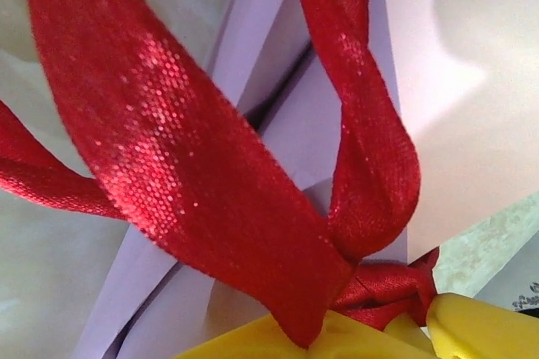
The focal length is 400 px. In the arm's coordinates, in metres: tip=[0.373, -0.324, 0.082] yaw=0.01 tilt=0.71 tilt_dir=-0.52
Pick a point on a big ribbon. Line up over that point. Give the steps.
Big ribbon: at (181, 168)
Spot straight below the gripper: (191, 176)
Gap right in the picture: about -0.015 m
Gap up in the picture: about 0.054 m
Picture right, in the arm's axes = (cos(yaw), sin(yaw)) = (cos(0.01), sin(0.01)) = (1.000, 0.010)
Picture up, in the arm's axes = (-sin(yaw), cos(yaw)) = (-0.010, 1.000)
Move = gap right * picture right + gap up * picture up = -0.015 * (1.000, 0.010) + 0.054 * (-0.010, 1.000) = (-0.016, 0.054) m
Goal = tip + move = (0.373, -0.324) + (-0.016, 0.054) = (0.357, -0.270) m
Length of the move = sqrt((-0.016)^2 + 0.054^2) = 0.056 m
Lined up before moving (within 0.02 m)? 0.056 >= 0.02, so no
